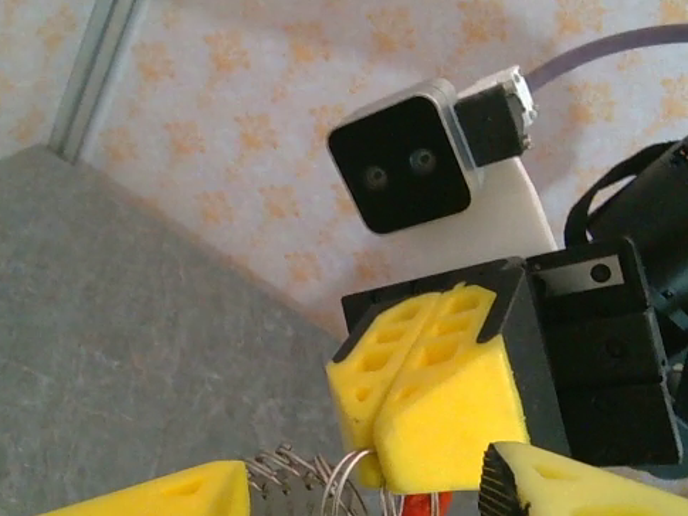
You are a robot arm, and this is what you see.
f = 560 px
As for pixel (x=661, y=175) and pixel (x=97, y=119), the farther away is pixel (x=97, y=119).
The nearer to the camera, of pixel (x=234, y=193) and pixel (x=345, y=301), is pixel (x=345, y=301).
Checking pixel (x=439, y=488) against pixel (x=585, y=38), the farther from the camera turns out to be pixel (x=585, y=38).
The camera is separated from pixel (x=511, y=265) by 0.165 m.
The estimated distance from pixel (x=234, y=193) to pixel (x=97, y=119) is 0.196 m.
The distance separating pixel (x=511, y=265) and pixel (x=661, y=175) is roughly 0.103 m.
